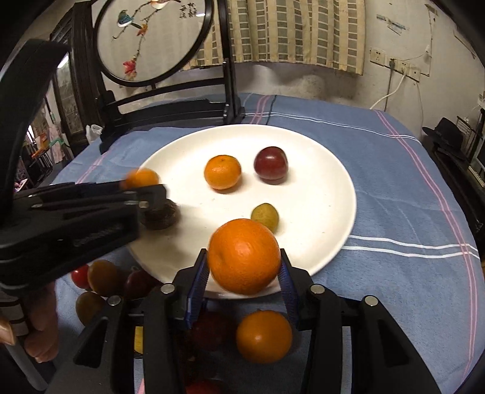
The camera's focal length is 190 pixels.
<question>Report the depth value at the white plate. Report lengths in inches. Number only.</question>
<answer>8.0</answer>
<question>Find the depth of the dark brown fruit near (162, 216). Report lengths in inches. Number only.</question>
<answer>6.5</answer>
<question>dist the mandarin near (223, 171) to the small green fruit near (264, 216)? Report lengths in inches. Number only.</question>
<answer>2.8</answer>
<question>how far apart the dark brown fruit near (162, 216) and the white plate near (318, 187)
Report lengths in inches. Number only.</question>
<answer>6.7</answer>
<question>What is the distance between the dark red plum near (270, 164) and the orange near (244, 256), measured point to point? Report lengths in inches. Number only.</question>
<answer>5.2</answer>
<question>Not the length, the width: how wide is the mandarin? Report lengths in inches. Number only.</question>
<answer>1.6</answer>
